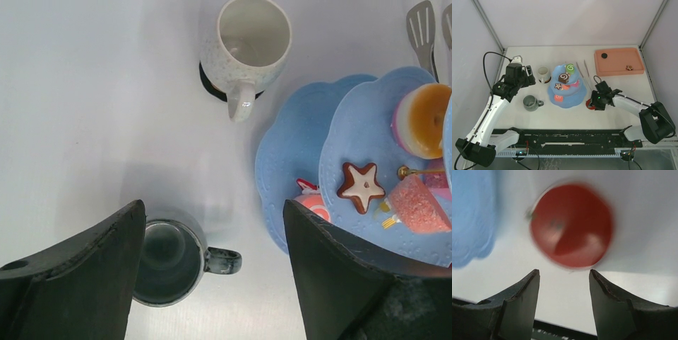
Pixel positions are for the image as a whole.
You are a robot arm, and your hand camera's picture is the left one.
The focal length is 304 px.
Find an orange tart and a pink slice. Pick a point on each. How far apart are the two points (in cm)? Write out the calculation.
Orange tart: at (421, 120), depth: about 27.3 cm
Pink slice: at (418, 205), depth: about 25.0 cm
Gap across the image: about 7.7 cm
Depth gap = 27.3 - 25.0 = 2.3 cm
Straight-line distance = sqrt(gap across the image^2 + depth gap^2) = sqrt(7.7^2 + 2.3^2) = 8.0 cm
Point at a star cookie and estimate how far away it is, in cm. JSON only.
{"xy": [361, 186], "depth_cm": 28.4}
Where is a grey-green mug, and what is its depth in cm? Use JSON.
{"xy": [164, 262], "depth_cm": 35.3}
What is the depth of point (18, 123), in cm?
33.8
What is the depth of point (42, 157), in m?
0.341
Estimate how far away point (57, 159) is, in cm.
34.3
